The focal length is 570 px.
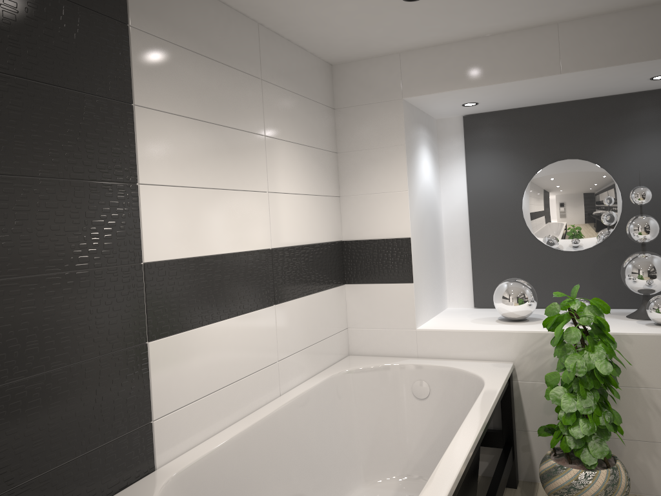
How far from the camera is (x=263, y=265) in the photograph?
9.03 feet

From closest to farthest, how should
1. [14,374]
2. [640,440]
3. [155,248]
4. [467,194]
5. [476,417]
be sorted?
[14,374] → [155,248] → [476,417] → [640,440] → [467,194]

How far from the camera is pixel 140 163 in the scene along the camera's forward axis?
2032mm

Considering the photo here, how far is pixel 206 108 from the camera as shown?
2409 mm

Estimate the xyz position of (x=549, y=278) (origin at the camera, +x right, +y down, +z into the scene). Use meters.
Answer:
(1.50, 0.33, 3.92)

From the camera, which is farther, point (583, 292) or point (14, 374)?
point (583, 292)

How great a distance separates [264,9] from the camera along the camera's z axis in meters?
2.68

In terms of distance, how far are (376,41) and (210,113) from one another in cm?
125

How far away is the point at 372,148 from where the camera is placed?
3.56 m

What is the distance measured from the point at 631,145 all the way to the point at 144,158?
10.1 ft

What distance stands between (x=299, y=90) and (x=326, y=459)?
1.99 m

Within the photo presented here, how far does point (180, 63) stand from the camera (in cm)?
227

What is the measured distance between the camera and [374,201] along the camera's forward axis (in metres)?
3.55

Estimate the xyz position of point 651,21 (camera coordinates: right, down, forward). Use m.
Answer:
(1.64, -1.06, 2.91)

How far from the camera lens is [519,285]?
346 cm

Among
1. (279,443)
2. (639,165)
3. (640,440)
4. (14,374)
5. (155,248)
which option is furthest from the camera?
(639,165)

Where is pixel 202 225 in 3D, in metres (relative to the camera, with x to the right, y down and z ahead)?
(-0.52, -0.02, 2.34)

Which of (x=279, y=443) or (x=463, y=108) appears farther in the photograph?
(x=463, y=108)

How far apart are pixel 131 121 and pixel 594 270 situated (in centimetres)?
311

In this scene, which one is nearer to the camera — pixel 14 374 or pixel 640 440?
pixel 14 374

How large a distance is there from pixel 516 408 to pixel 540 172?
1.61 m

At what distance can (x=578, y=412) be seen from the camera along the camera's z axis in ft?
9.16

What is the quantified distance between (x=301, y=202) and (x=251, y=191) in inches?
19.5
